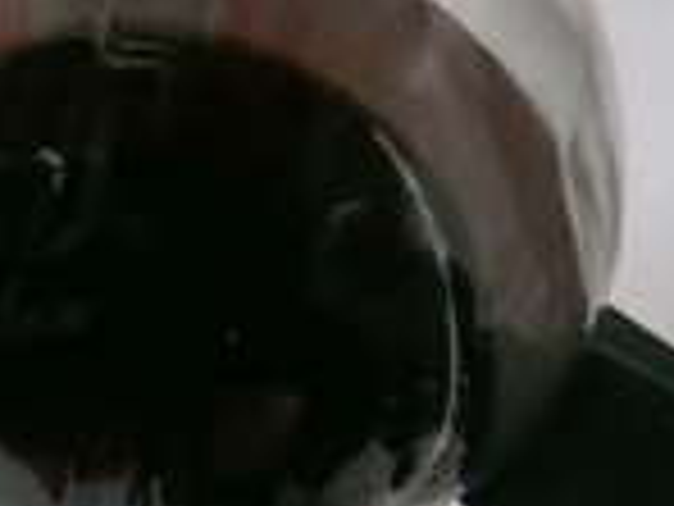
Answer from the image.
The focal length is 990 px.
At what distance from the camera does point <207, 180> appear (centimetres)?
6.5
How much extra depth does point <498, 421> have over point <25, 38> (centimetres)?
2.4
What's the distance from my viewpoint to point <79, 357> (centimetres)?
6.5
